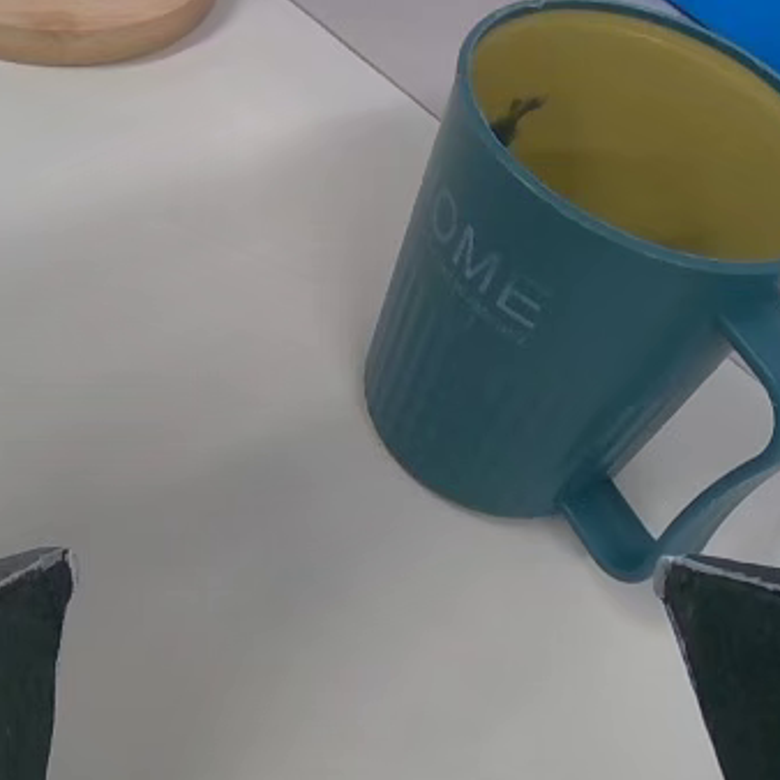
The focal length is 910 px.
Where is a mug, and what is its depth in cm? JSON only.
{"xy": [596, 298], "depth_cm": 16.5}
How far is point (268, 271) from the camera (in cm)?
26.5
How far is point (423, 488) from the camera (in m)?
0.23
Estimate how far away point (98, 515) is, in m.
0.21
